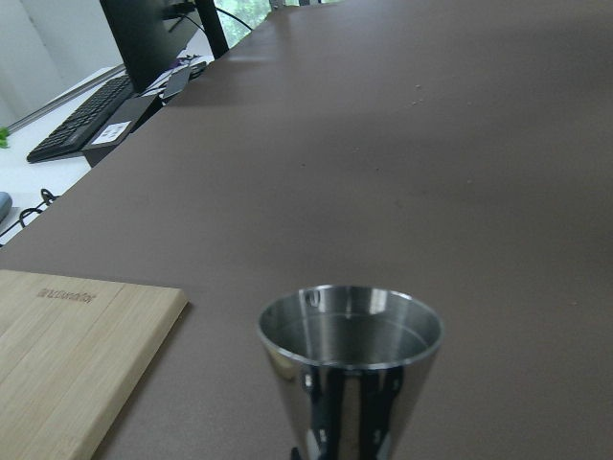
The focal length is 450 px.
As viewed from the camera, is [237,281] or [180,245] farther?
[180,245]

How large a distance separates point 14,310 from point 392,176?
405mm

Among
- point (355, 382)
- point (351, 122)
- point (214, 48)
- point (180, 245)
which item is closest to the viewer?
point (355, 382)

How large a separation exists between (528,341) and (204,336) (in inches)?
9.79

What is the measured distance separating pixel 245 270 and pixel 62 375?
172mm

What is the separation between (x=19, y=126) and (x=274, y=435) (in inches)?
50.58

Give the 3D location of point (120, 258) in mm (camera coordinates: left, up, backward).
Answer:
(203, -28, -484)

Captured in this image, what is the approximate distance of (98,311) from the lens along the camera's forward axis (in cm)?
39.9

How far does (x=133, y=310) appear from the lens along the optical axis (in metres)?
0.392

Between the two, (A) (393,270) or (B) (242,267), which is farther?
(B) (242,267)

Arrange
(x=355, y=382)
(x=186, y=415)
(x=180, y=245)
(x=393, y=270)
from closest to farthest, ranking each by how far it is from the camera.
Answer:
(x=355, y=382), (x=186, y=415), (x=393, y=270), (x=180, y=245)

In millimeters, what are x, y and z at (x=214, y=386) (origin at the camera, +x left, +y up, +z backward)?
(70, -116, -334)

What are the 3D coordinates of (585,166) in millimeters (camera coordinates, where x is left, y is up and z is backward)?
(-276, 66, -440)

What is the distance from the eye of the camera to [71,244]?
524mm

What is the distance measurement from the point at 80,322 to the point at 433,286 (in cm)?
30.7

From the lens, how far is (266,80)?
0.815 m

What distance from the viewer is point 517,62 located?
653 millimetres

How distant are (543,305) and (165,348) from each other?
11.80 inches

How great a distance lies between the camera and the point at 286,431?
29.5 centimetres

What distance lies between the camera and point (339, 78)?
2.463 feet

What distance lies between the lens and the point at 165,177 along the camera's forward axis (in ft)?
1.984

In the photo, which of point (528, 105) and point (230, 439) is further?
point (528, 105)

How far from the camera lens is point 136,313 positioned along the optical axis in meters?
0.388
